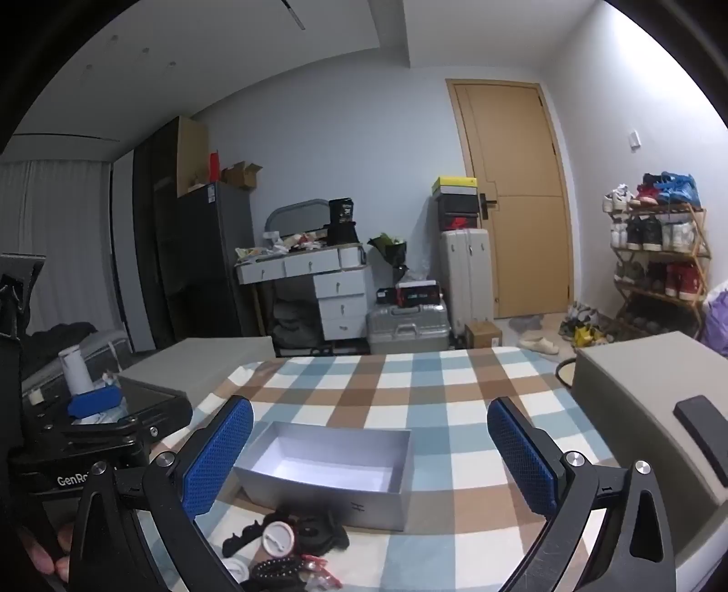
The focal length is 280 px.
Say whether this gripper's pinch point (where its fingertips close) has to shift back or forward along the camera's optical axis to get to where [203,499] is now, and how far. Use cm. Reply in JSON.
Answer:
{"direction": "back", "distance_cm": 6.5}

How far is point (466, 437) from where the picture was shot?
0.347 m

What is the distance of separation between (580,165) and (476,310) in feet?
5.187

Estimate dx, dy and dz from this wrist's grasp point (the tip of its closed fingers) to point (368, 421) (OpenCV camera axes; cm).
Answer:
(-0.8, 12.9, 29.7)

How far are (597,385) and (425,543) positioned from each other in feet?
1.202

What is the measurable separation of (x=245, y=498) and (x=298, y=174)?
238.7 centimetres

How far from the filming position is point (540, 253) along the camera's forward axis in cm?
200.1

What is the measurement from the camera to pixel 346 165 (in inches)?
80.57

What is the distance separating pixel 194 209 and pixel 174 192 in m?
0.421

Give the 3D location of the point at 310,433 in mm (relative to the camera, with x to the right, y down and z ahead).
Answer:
(-78, 146, 325)

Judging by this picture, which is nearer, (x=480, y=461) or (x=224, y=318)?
(x=480, y=461)

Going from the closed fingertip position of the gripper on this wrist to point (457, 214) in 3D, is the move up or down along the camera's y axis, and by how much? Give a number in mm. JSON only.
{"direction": "up", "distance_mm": 701}

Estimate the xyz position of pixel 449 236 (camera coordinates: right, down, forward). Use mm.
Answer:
(466, -485, 1613)

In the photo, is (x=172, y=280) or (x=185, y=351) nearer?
(x=185, y=351)

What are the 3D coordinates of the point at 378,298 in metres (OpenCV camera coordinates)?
(0.039, -0.108, 1.723)

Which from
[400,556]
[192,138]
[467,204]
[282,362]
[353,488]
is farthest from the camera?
[192,138]

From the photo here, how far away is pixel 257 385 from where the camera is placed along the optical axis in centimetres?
58.8

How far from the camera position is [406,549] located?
19.5 cm

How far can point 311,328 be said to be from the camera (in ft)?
6.927

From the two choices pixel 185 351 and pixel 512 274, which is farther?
pixel 512 274

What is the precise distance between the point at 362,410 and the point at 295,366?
0.286 metres

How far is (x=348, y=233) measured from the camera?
1831 mm

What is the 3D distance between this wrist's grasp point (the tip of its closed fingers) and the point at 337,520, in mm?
203

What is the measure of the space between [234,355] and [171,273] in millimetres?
2090

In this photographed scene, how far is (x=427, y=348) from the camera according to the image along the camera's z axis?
1.580m

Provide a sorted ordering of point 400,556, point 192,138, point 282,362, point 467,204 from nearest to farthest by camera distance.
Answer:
point 400,556 < point 282,362 < point 467,204 < point 192,138

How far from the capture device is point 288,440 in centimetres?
33.6
